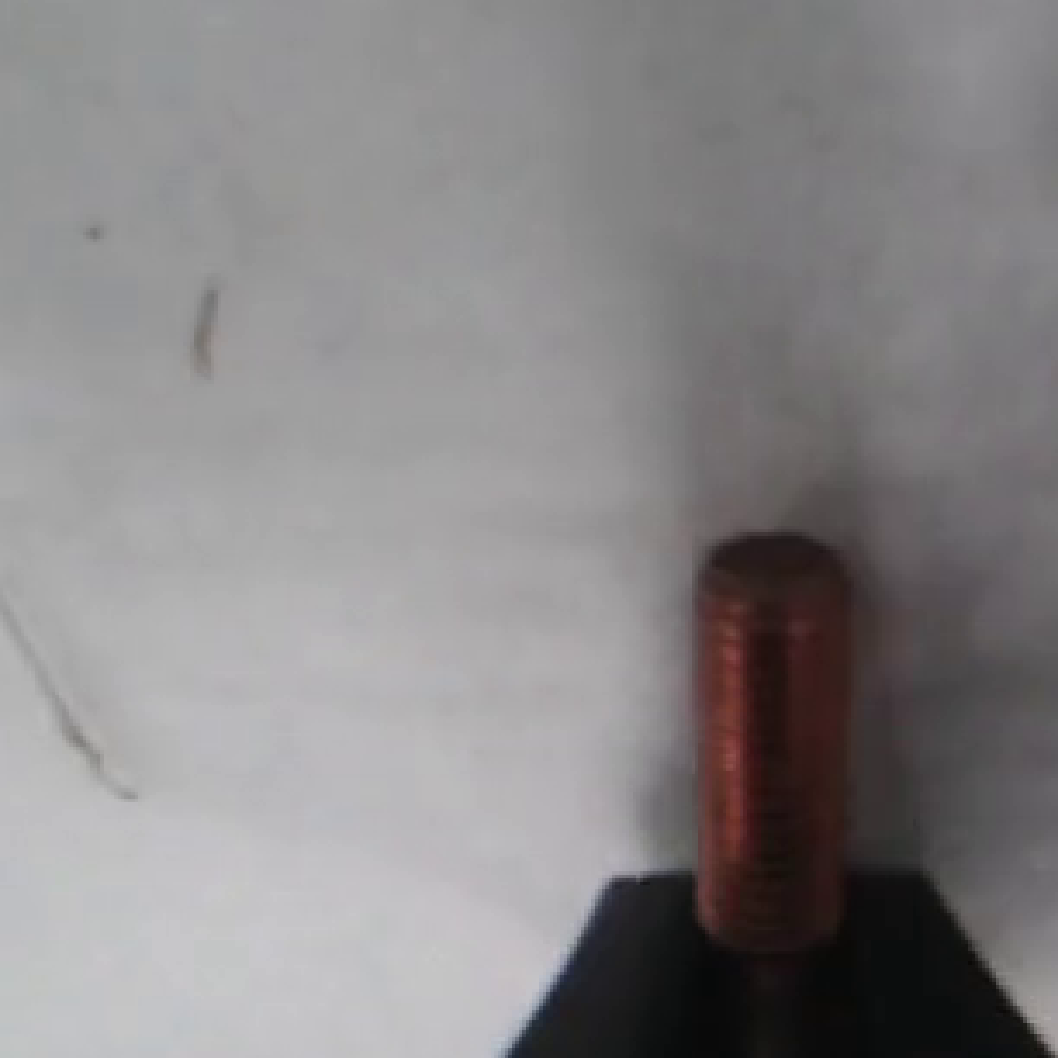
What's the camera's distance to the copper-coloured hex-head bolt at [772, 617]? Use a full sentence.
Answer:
From the viewpoint of this photo, the copper-coloured hex-head bolt at [772, 617] is 0.10 m away.
